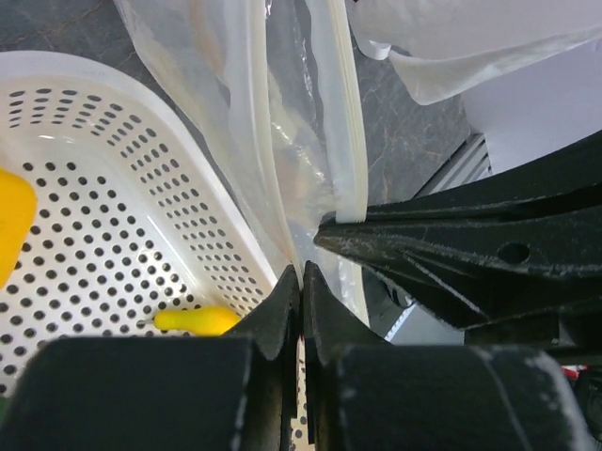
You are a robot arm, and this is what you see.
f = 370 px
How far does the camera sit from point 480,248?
12.6 centimeters

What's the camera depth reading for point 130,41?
27.9 centimeters

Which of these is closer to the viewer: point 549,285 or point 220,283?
Point 549,285

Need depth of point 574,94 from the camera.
57.4 centimeters

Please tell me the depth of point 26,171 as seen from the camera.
23.7 centimeters

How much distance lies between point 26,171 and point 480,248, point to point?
26.9 centimeters

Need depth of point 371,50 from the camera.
44.7 centimeters

